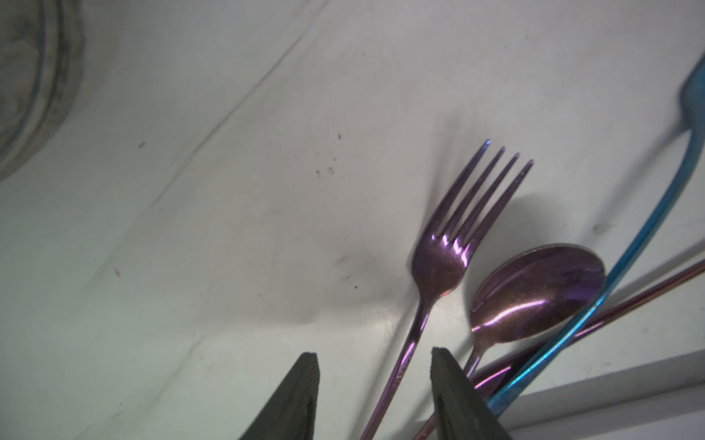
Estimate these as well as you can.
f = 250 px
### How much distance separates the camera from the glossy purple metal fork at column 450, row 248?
It's about 4.0 in away.

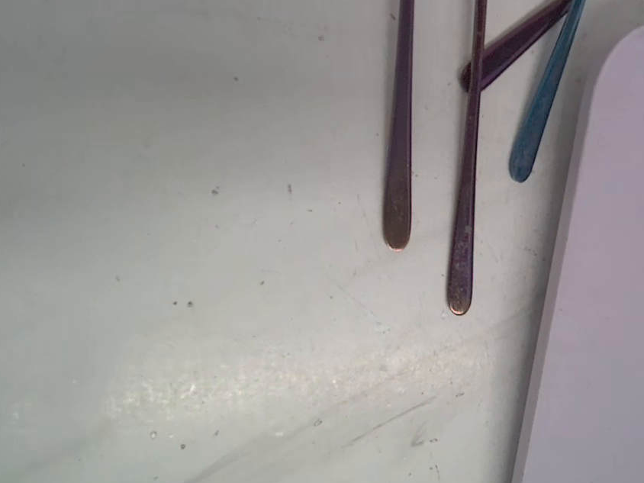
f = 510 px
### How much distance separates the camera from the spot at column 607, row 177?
It's about 8.7 in away.

